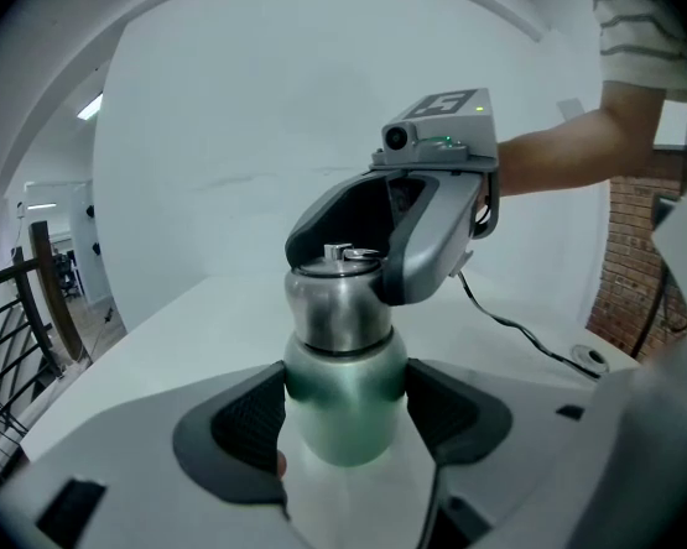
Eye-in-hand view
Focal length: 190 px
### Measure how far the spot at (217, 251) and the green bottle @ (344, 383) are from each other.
About 60.2 centimeters

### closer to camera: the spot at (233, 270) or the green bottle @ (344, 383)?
The green bottle @ (344, 383)

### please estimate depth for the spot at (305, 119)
About 43.6 centimeters

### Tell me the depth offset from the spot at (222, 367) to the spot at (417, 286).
About -13.5 centimeters

